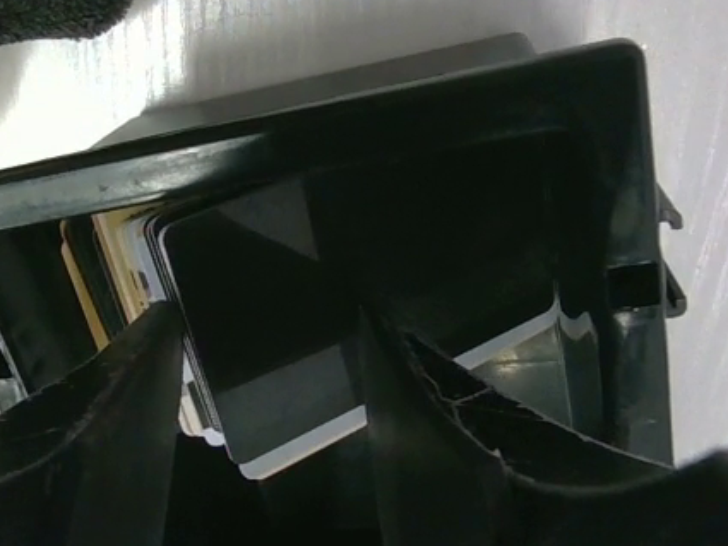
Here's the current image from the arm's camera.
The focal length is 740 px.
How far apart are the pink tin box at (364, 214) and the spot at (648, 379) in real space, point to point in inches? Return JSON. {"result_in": null}
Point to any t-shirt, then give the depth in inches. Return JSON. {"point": null, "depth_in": null}
Between the spot at (475, 471) and the dark-looking card at (274, 281), which is at greater depth? Return JSON. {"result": "dark-looking card at (274, 281)"}
